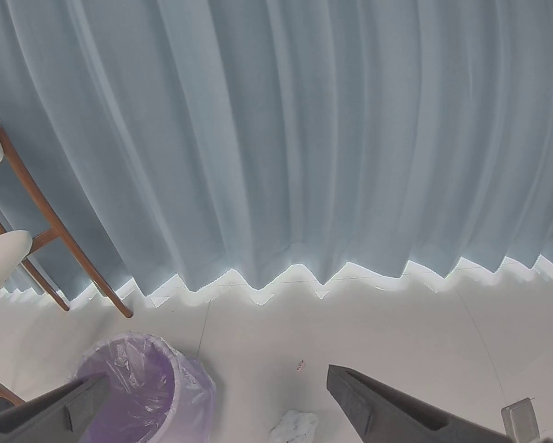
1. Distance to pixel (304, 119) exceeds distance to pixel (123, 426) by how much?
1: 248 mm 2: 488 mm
1: 248 mm
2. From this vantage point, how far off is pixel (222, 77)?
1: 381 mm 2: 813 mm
1: 381 mm
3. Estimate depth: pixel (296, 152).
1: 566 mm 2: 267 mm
1: 566 mm
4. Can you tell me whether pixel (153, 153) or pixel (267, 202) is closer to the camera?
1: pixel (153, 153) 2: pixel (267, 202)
1: pixel (153, 153)
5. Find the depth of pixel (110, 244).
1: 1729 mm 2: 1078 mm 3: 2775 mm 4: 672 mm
4: 672 mm
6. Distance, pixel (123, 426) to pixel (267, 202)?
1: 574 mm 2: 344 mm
1: 574 mm
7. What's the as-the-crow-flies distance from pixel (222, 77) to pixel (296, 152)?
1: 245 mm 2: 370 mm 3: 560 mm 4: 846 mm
1: 245 mm
